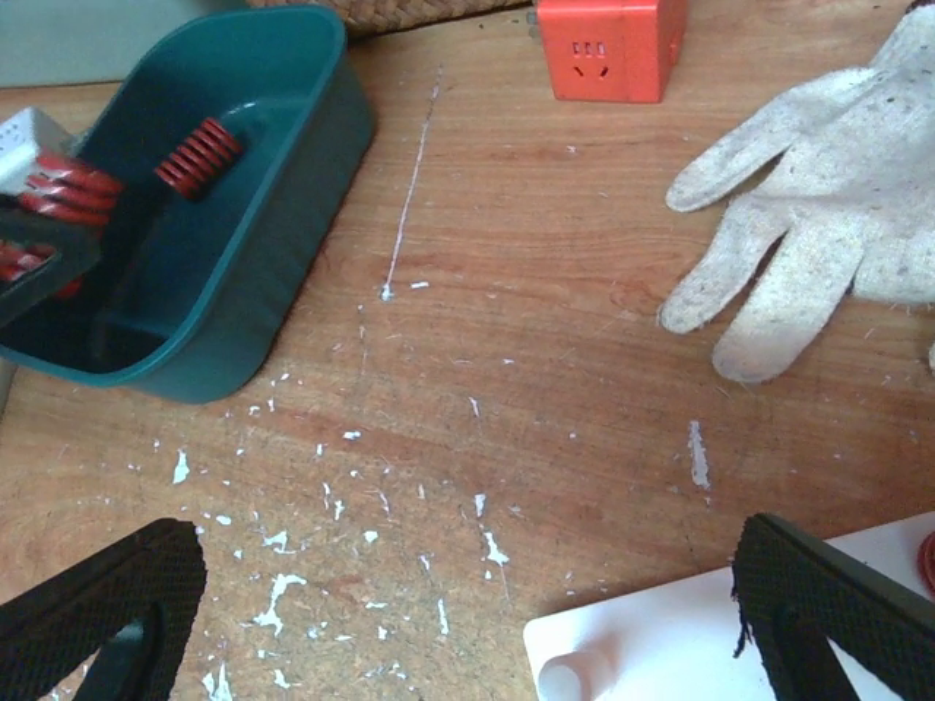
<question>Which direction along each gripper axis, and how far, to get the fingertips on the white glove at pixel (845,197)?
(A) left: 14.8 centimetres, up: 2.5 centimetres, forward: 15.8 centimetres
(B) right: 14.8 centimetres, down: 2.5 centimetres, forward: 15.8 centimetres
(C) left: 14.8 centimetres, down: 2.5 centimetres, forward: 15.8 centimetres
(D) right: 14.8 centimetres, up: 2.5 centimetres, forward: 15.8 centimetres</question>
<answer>D</answer>
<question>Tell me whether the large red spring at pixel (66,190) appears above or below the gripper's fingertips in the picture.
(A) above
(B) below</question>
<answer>A</answer>
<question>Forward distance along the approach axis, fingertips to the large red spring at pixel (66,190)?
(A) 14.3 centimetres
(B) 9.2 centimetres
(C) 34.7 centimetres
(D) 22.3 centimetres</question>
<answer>A</answer>
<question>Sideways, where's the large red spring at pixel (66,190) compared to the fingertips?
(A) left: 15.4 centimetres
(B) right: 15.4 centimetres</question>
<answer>A</answer>
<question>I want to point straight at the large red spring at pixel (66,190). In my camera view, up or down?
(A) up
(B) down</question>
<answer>A</answer>
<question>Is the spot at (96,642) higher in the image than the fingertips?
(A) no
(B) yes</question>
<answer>A</answer>
